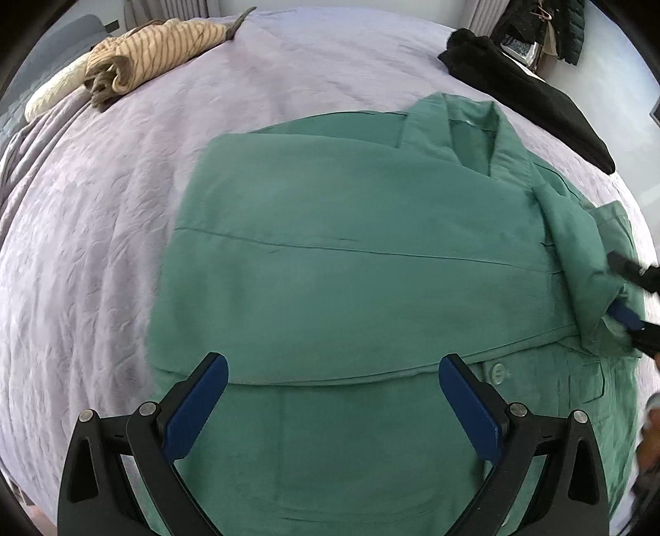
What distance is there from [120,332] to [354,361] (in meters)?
0.205

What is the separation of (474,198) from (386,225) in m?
0.100

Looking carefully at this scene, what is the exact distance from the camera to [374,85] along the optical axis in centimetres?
27.9

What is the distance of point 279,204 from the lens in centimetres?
19.9

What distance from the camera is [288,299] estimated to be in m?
0.173

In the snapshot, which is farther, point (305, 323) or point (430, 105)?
point (430, 105)

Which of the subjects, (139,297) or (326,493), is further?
(139,297)

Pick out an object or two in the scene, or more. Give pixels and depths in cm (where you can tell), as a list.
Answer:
- green shirt (371,264): 18.5 cm
- tan striped garment (156,49)
- black garment (527,90)
- pale lilac bedspread (103,230)

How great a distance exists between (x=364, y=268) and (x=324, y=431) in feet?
0.390

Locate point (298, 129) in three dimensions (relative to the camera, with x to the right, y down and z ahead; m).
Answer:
(-0.031, -0.153, 0.235)

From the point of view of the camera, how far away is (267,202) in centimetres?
20.0

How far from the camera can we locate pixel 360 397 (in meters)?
0.155

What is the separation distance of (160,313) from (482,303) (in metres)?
0.257

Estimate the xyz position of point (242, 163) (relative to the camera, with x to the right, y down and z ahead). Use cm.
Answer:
(-8.1, -10.6, 21.7)

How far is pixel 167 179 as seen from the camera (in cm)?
22.1

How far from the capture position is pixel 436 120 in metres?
0.229

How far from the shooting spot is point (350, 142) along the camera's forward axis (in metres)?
0.222

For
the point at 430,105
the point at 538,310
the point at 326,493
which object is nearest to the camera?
the point at 326,493
